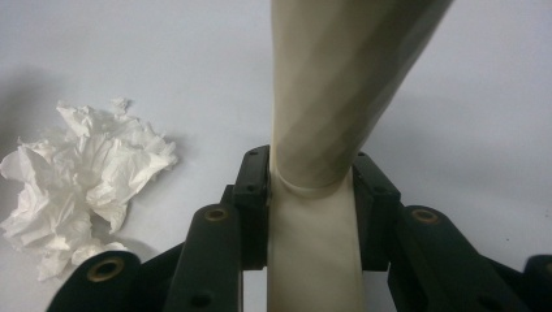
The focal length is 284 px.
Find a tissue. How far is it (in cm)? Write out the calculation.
Location: (78, 181)
Opposite edges: (37, 141), (121, 225)
Span in the image = √((121 − 37)² + (225 − 141)²) = 119 px
Actual span ≈ 8.4 cm
Distance from the camera = focal length × actual span / span in the image = 284 × 8.4 / 119 = 20.0 cm
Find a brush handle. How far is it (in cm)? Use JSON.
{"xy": [313, 195], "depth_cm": 8.6}
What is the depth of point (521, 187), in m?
0.15
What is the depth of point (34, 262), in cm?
20.2
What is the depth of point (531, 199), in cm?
14.6
